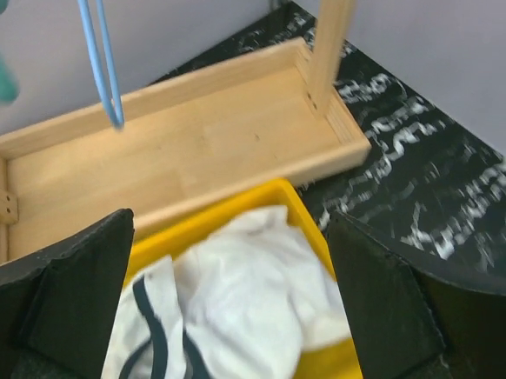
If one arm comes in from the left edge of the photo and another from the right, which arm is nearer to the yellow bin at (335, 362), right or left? Right
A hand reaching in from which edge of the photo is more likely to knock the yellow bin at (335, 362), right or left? Right
